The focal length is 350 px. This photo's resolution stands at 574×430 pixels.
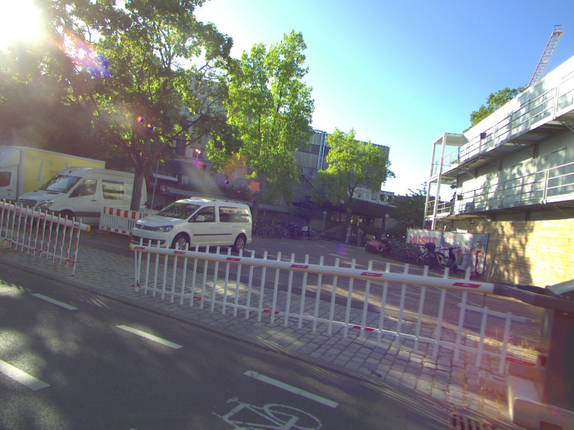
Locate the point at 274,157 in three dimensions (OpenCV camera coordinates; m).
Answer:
(-1.02, -4.31, 27.69)

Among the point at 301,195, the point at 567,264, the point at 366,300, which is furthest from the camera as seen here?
the point at 301,195

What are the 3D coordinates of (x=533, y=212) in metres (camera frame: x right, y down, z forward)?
(10.19, -0.10, 14.86)

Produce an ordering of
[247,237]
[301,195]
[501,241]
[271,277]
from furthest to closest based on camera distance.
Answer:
[301,195] > [501,241] > [247,237] > [271,277]

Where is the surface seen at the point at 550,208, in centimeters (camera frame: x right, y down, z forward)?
(1000, -22, 1364)

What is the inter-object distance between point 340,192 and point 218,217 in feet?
74.4

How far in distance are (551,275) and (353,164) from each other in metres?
25.6

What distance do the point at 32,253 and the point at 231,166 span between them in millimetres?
17721

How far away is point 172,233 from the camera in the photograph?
10.6 metres

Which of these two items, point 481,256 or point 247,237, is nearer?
point 247,237

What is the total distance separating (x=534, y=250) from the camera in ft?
40.7

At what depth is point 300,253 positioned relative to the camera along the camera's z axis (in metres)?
16.4

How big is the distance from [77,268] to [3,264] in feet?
4.82

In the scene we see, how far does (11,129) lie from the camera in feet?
65.5

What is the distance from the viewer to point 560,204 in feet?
39.8

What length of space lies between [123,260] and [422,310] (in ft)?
24.9

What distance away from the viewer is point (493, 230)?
1564 cm

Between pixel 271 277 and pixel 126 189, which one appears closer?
pixel 271 277

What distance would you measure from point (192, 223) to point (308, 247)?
33.8ft

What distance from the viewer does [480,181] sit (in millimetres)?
20644

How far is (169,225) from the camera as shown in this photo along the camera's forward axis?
10660 millimetres

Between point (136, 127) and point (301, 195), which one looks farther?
point (301, 195)

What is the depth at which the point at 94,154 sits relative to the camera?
2796cm
